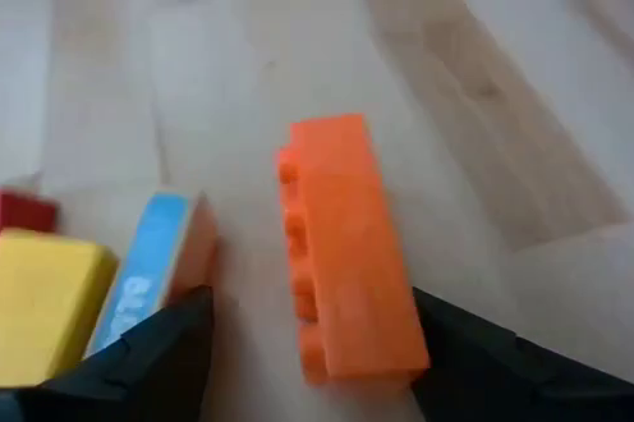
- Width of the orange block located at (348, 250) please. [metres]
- 0.025 m
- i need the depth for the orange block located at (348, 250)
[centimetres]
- 9.1 cm
